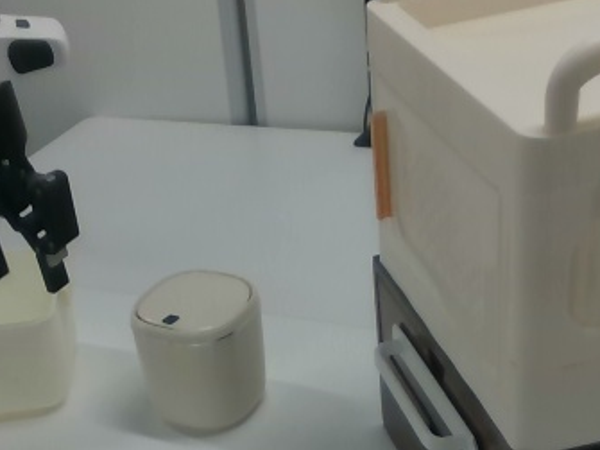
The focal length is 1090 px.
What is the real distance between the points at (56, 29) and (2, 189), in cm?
13.0
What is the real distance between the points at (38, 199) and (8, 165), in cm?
3.6
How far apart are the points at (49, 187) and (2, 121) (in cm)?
6.0
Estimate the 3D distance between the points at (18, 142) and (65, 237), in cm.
8.1
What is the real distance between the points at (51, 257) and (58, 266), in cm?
1.1
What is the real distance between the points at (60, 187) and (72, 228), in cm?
3.8
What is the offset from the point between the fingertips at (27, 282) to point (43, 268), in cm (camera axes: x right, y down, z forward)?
2.0, -0.9, -4.1
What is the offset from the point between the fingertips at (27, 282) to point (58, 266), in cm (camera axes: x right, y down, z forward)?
3.2, -1.0, -4.0
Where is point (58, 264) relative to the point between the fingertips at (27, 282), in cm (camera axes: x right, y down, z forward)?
3.2, -1.1, -4.0
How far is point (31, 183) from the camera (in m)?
0.844
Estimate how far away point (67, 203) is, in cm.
85.3
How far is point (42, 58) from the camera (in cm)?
80.3
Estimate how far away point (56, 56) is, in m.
0.805
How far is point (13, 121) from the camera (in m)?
0.834
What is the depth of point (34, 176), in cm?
84.1
